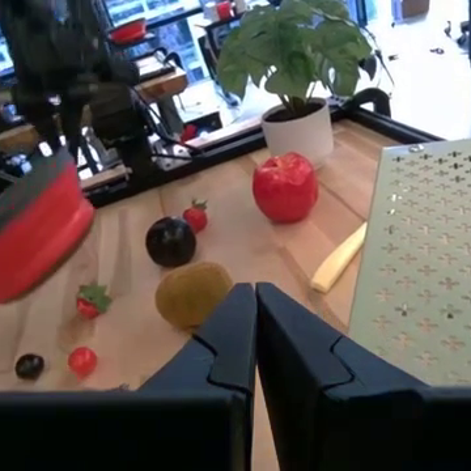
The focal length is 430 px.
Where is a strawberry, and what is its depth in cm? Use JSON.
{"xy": [90, 301], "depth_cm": 44.5}
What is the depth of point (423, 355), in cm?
14.5
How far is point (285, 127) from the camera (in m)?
0.56
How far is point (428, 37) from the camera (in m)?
3.88
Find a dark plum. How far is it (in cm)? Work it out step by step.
Location: (169, 242)
Edge pixels: (145, 242), (195, 242)
Size in pixels = 195 - 145 = 50 px
Real size ≈ 5.6 cm
Depth = focal length * real size / size in pixels = 430 * 5.6 / 50 = 48.2 cm
